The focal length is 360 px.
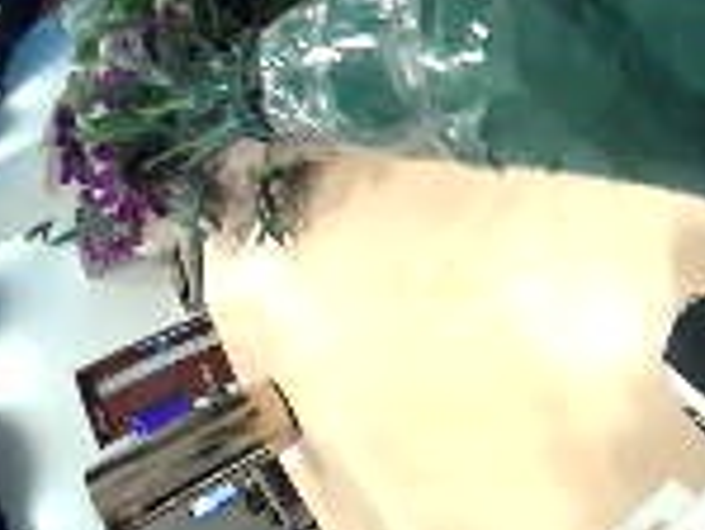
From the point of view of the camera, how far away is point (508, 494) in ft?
0.476

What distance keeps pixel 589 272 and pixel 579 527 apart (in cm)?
12.0

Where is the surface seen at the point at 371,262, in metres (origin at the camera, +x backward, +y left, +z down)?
(-0.203, -0.010, -0.001)

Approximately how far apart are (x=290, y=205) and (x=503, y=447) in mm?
207

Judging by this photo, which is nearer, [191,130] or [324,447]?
[191,130]

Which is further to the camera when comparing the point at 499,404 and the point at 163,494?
the point at 163,494

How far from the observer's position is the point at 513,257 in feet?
0.395

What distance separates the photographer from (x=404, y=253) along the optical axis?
175 mm

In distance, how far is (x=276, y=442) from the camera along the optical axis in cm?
44.6

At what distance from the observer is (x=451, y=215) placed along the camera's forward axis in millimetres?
143

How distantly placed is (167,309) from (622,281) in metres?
4.473

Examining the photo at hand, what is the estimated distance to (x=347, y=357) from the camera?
0.857 ft

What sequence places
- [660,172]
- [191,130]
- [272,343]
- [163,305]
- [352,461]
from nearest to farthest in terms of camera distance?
1. [660,172]
2. [191,130]
3. [352,461]
4. [272,343]
5. [163,305]

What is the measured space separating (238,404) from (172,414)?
5.583 feet

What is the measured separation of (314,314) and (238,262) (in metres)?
0.202

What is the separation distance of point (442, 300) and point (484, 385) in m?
0.044

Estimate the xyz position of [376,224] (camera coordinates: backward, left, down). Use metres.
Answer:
(-0.191, -0.012, -0.021)

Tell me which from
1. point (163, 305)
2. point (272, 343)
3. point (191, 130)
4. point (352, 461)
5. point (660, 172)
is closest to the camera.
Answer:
point (660, 172)

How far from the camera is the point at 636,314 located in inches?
3.25

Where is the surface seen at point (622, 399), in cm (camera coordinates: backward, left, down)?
(-8.8, -8.6, 4.1)

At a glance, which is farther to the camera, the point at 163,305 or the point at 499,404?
the point at 163,305

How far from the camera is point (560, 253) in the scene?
0.103m

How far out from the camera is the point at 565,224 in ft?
0.330
